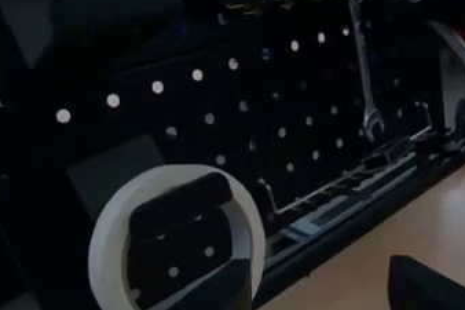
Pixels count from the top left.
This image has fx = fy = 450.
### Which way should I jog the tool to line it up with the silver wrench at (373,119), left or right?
right

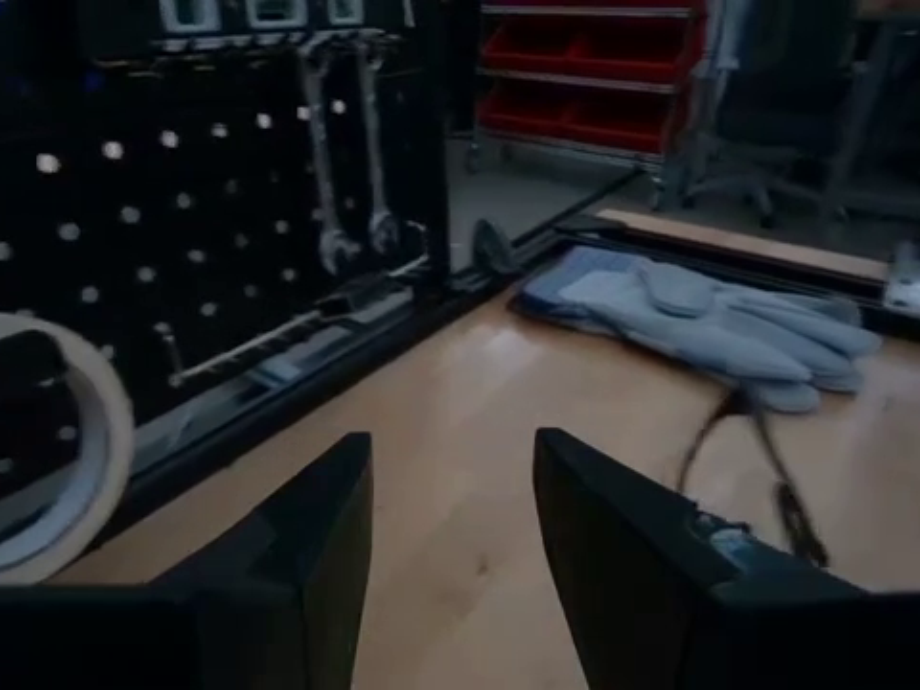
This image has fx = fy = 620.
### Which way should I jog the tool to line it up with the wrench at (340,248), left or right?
left

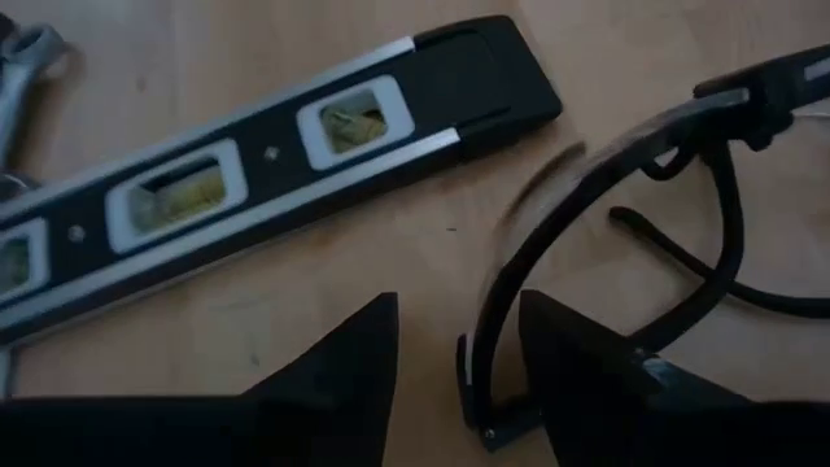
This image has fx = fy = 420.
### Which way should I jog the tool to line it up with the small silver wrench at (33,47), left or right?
left

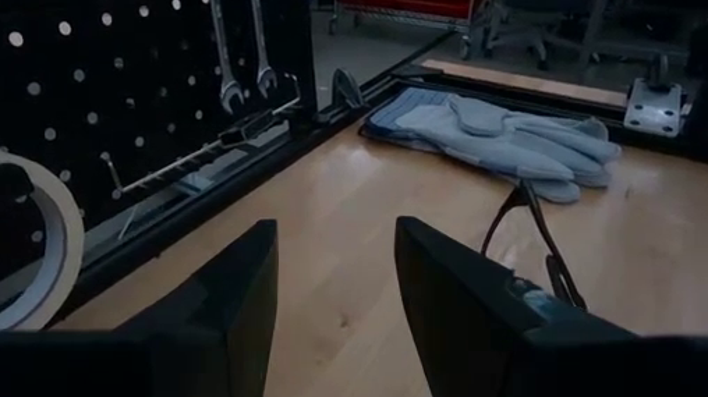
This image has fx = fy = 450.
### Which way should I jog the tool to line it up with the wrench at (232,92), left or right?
left

